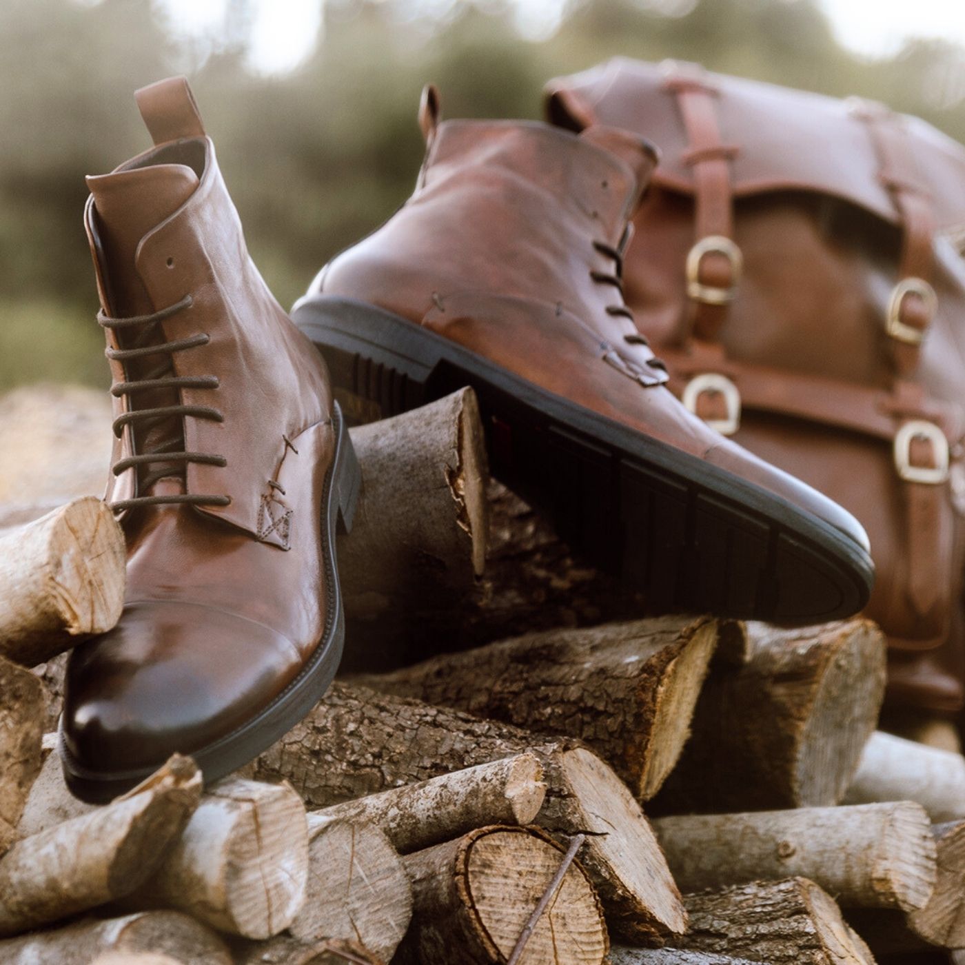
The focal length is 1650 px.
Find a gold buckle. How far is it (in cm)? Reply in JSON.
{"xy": [695, 269], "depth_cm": 104.5}
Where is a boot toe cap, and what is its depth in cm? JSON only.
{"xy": [169, 685], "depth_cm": 58.4}
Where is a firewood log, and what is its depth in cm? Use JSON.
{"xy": [460, 739], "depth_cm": 71.8}
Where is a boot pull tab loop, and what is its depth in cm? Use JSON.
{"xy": [169, 110], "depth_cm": 71.0}
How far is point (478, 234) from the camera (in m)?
0.84
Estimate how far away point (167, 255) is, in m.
0.67
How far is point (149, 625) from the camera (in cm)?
60.6
